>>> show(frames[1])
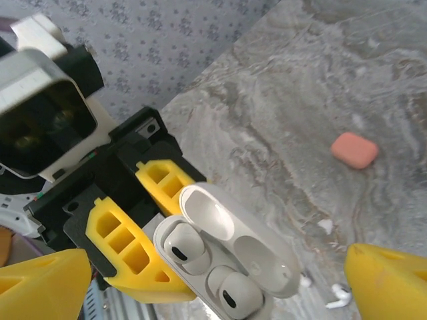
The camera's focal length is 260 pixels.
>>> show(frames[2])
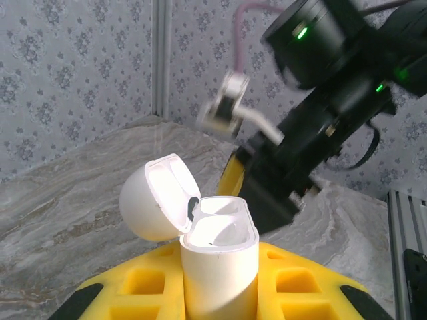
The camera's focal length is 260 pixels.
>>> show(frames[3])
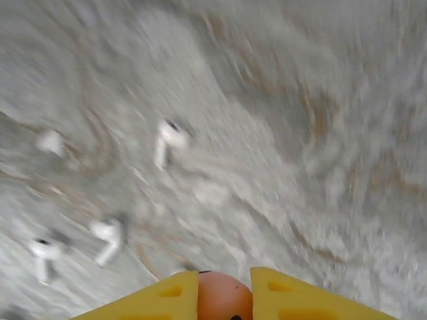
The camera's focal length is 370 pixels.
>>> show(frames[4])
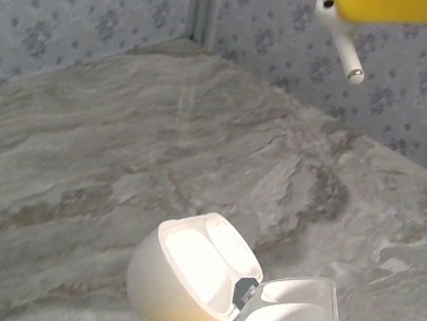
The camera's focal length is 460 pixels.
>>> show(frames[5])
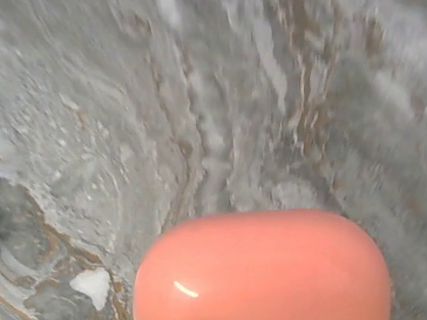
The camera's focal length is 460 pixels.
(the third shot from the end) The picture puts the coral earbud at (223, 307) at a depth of 8.5 cm.
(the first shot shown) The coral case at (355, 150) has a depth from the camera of 37.2 cm.
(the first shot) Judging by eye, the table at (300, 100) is 49.5 cm from the camera.
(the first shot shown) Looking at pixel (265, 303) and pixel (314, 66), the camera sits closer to pixel (265, 303).
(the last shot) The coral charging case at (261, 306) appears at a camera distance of 6.8 cm.
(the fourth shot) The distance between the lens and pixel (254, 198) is 51.5 cm.
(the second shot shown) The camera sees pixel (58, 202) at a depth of 48.2 cm.
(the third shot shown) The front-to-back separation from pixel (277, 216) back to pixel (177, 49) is 3.8 cm.
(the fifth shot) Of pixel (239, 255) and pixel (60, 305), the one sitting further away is pixel (60, 305).
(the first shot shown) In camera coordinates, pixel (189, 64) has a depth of 76.2 cm.
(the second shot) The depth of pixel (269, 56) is 67.8 cm.
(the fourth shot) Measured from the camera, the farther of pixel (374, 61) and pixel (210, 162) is pixel (374, 61).
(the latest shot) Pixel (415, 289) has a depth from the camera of 25.1 cm.
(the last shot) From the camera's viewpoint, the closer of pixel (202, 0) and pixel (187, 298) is pixel (187, 298).
